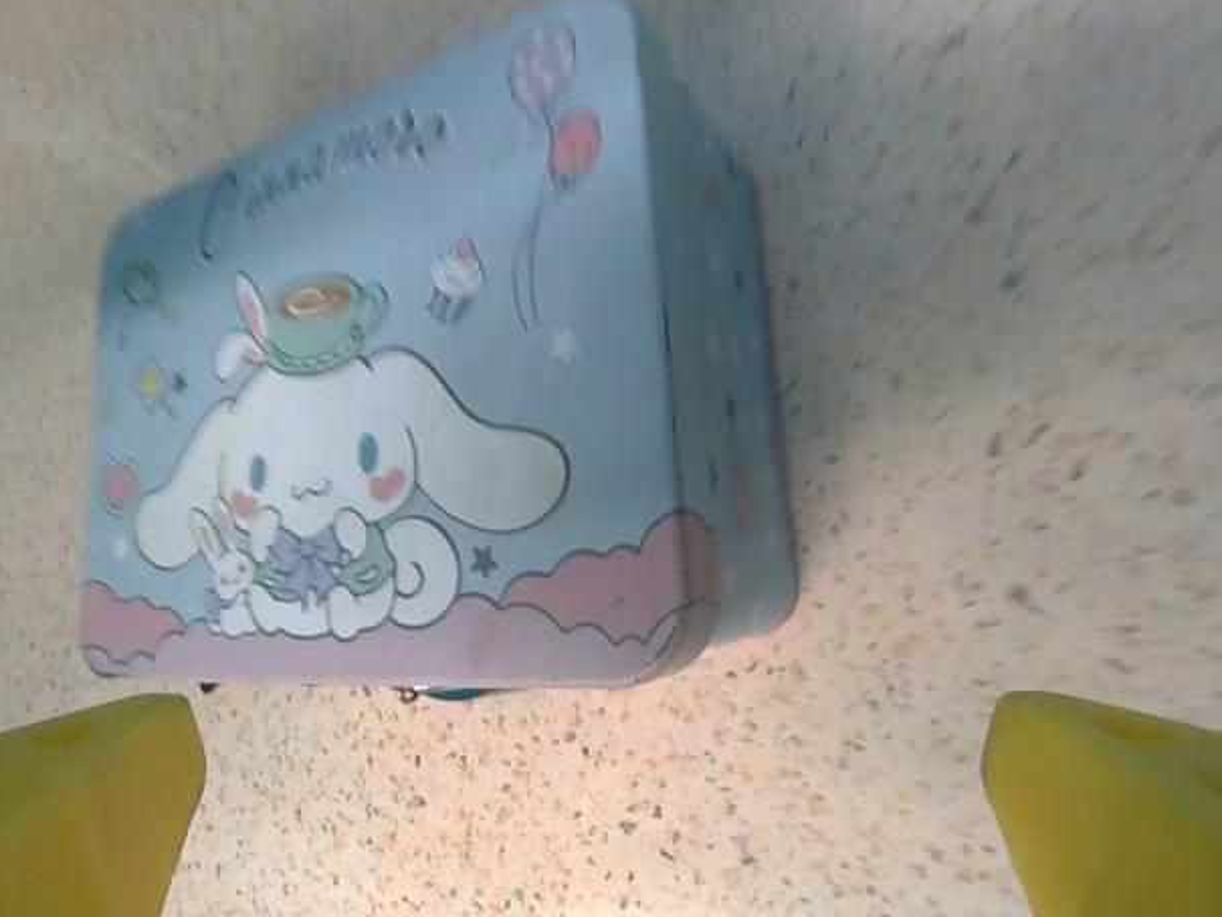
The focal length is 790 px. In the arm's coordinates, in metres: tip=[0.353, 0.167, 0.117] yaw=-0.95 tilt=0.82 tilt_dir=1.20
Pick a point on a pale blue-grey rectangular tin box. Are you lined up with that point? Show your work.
Pale blue-grey rectangular tin box: at (439, 411)
Going straight down, the gripper lands at: (821, 666)
Gap right in the picture ≈ -0.051 m
Gap up in the picture ≈ 0.051 m
Picture right, in the arm's axes = (cos(yaw), sin(yaw)) = (cos(-0.95), sin(-0.95)) = (0.582, -0.813)
Picture up, in the arm's axes = (-sin(yaw), cos(yaw)) = (0.813, 0.582)
Move = gap right × picture right + gap up × picture up = -0.051 × (0.582, -0.813) + 0.051 × (0.813, 0.582) = (0.012, 0.071) m
Goal = tip + move = (0.353, 0.167) + (0.012, 0.071) = (0.365, 0.238) m
Distance to move = √(0.012² + 0.071²) = 0.072 m
Lined up (within 0.02 m)? 0.072 ≥ 0.02, so no
